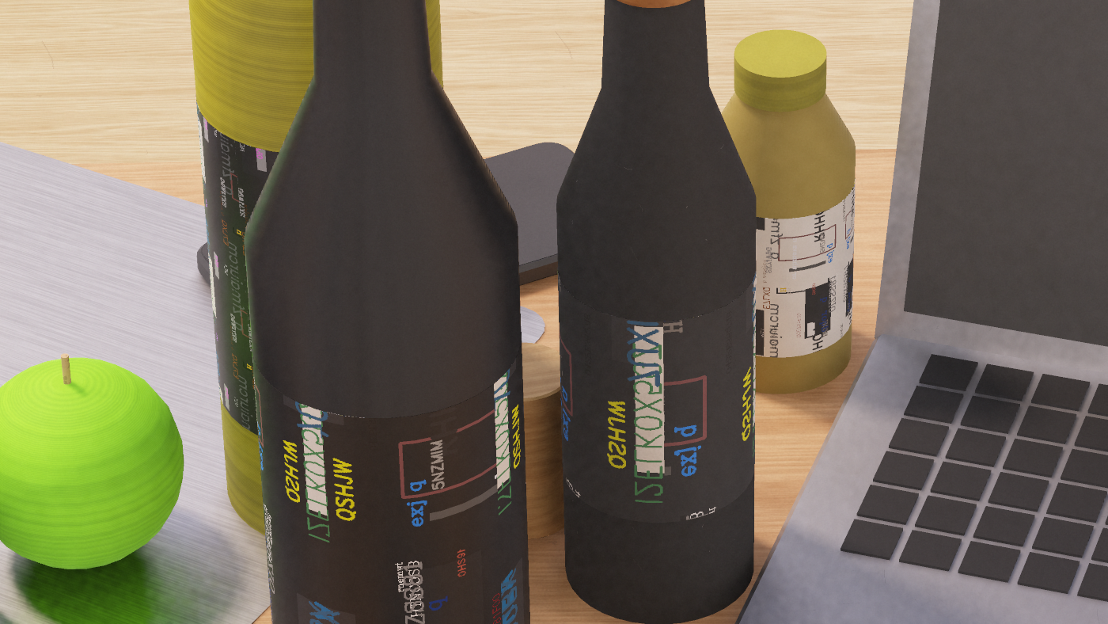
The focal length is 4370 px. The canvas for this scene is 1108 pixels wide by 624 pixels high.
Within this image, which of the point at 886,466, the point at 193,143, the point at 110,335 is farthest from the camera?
the point at 193,143

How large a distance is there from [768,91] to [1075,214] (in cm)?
11.4

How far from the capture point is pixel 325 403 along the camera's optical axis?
1202 millimetres

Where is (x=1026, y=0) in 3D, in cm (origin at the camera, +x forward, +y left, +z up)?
(142.8, -15.4, 10.2)

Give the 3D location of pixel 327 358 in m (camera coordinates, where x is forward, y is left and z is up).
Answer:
(1.193, 0.062, -0.013)

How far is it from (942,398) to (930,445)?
26 millimetres

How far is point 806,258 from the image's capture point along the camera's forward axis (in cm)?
143.4

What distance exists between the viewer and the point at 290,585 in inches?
49.31

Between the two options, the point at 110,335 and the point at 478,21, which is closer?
the point at 110,335

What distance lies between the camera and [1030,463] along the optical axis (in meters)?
1.407

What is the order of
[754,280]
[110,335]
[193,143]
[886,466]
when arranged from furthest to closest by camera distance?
[193,143], [110,335], [886,466], [754,280]

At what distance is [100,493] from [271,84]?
147mm

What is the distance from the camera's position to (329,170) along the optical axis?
1176mm

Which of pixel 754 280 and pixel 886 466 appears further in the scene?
pixel 886 466

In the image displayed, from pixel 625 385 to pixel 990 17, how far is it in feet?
0.682

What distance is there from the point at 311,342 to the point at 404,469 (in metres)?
0.047

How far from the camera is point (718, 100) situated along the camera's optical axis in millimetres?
3188

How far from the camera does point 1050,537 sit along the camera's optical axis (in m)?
1.375

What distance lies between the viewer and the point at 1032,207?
4.735 ft

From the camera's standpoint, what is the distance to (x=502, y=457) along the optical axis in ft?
4.037

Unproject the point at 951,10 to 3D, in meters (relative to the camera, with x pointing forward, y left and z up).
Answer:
(1.437, -0.131, 0.099)

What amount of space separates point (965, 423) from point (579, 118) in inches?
69.26

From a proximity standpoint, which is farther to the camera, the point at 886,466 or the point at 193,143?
the point at 193,143
